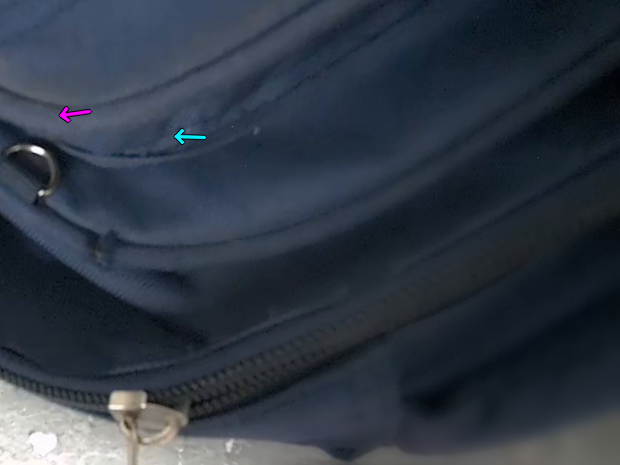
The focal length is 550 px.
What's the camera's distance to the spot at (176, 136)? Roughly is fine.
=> 12 centimetres.
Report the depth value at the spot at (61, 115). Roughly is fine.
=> 11 centimetres.
